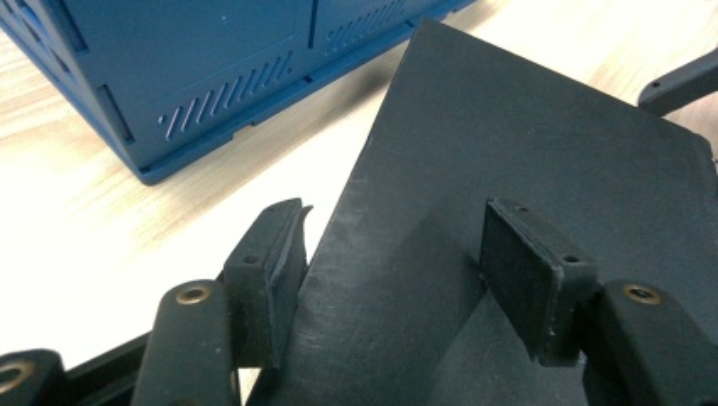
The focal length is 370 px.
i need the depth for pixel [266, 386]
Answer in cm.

7 centimetres

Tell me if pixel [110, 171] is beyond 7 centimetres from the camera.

Yes

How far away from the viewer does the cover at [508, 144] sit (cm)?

13 centimetres

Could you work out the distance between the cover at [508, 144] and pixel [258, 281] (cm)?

10 centimetres

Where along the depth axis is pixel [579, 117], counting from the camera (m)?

0.15 metres

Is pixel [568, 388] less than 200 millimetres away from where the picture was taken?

Yes

